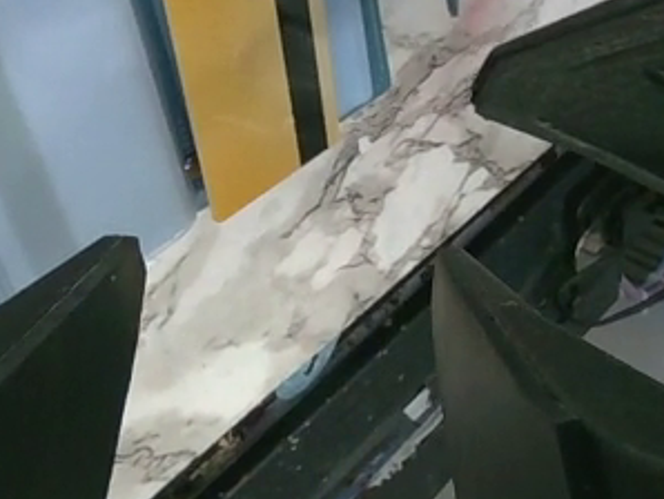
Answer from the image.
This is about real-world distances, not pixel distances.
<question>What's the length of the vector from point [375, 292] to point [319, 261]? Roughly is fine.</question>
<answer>About 4 cm, straight-line.</answer>
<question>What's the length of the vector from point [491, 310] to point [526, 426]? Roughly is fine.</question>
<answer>About 3 cm, straight-line.</answer>
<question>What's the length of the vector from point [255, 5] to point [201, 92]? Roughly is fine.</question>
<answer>About 3 cm, straight-line.</answer>
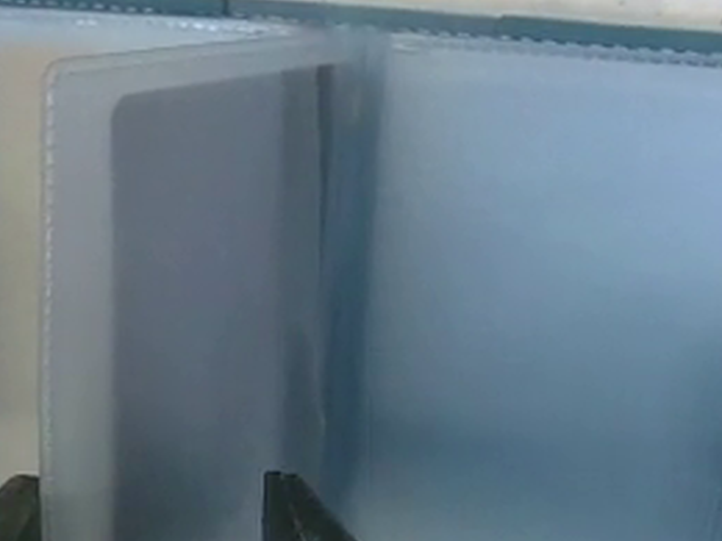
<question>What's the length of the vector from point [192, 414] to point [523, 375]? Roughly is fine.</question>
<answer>About 5 cm, straight-line.</answer>
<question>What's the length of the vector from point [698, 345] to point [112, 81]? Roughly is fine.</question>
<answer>About 9 cm, straight-line.</answer>
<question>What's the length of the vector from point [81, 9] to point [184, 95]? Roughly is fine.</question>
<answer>About 6 cm, straight-line.</answer>
